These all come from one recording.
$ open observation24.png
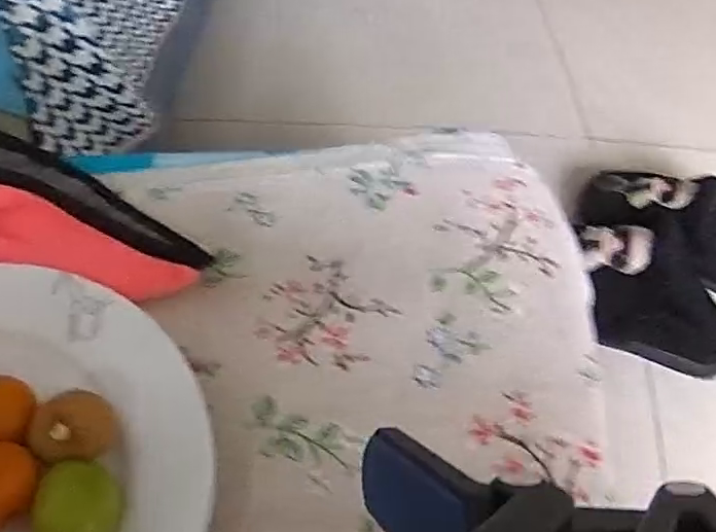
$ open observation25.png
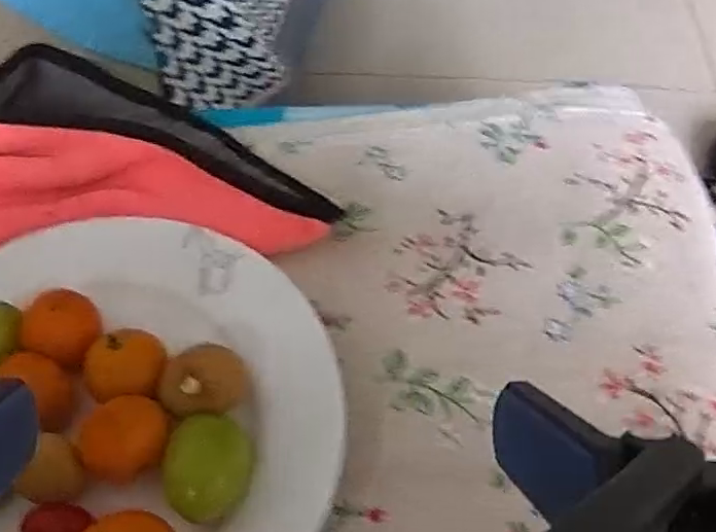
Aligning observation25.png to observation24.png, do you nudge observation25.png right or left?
left
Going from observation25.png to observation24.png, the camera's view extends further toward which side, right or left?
right
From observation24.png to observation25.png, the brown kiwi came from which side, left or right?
left
